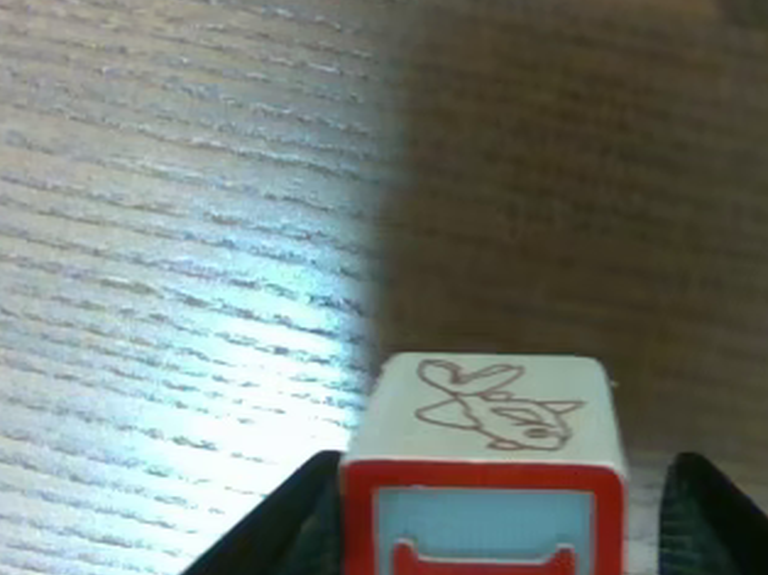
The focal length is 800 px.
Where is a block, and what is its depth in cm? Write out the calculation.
Pixel: (483, 471)
Edge pixels: (343, 501), (624, 501)
Apparent size = 624 − 343 = 281 px
Real size ≈ 2.8 cm
Distance = focal length × real size ÷ apparent size = 800 × 2.8 ÷ 281 = 8.0 cm
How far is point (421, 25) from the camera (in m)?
0.102
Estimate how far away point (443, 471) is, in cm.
7.9
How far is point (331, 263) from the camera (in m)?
0.109
